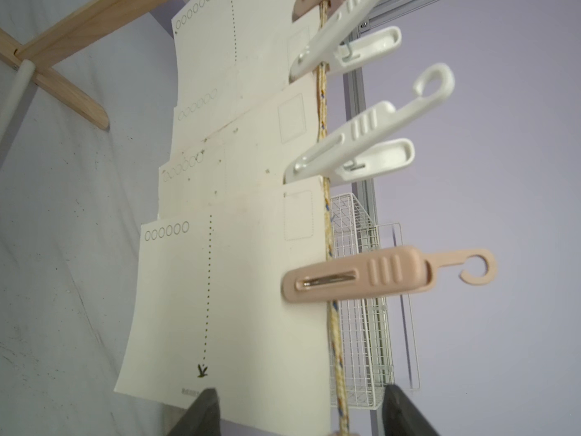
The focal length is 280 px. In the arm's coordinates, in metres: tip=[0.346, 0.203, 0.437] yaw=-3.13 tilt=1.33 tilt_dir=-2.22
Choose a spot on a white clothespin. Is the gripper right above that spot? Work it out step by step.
White clothespin: at (348, 158)
Where the gripper would land: (300, 402)
Error right in the image ≈ -0.005 m, ignoring height (the point only appears right of the landing spot because of the viewpoint)
Error up in the image ≈ 0.086 m
Image right, in the arm's axes = (cos(yaw), sin(yaw)) = (cos(-3.13), sin(-3.13)) = (-1.000, -0.012)
Image up, in the arm's axes = (-sin(yaw), cos(yaw)) = (0.012, -1.000)
Move = error right × image right + error up × image up = -0.005 × (-1.000, -0.012) + 0.086 × (0.012, -1.000) = (0.006, -0.086) m
New position = tip + move = (0.346, 0.203) + (0.006, -0.086) = (0.352, 0.117) m
Length of the move = √(0.006² + (-0.086)²) = 0.086 m
Lined up (within 0.02 m)? 0.086 ≥ 0.02, so no
